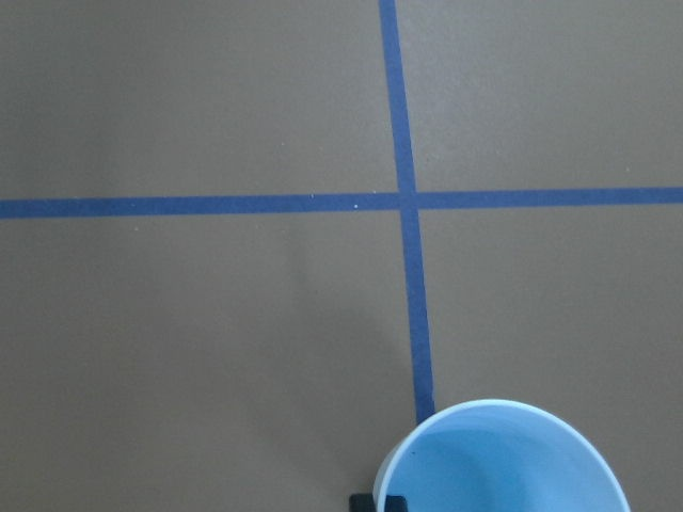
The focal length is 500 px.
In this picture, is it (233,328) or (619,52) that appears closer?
(233,328)

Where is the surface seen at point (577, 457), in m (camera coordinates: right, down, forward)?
(0.088, 0.074, 0.184)

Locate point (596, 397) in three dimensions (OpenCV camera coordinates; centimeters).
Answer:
(13.1, 7.2, 25.5)

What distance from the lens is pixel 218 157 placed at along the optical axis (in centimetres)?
26.4

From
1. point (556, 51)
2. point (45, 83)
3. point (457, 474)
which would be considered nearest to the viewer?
point (457, 474)

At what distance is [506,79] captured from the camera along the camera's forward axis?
11.39 inches

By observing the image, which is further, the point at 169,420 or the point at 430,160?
the point at 430,160

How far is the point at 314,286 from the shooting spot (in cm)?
25.5

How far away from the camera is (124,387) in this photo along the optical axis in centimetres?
23.7

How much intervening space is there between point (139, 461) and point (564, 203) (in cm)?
25.6

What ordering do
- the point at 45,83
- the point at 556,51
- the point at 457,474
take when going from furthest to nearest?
the point at 556,51, the point at 45,83, the point at 457,474

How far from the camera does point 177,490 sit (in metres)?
0.230

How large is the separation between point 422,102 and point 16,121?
21.8 cm

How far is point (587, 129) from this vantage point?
0.287 meters

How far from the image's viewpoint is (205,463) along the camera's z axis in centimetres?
23.3

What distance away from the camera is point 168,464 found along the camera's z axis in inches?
9.12

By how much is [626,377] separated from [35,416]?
0.294 metres

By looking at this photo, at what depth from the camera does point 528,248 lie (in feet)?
0.883

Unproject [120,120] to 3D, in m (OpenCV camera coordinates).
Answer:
(-0.118, -0.074, 0.264)

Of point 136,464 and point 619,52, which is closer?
point 136,464

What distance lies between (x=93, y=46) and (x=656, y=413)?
360mm

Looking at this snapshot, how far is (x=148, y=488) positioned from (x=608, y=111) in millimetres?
319

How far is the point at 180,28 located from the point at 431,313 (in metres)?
0.210
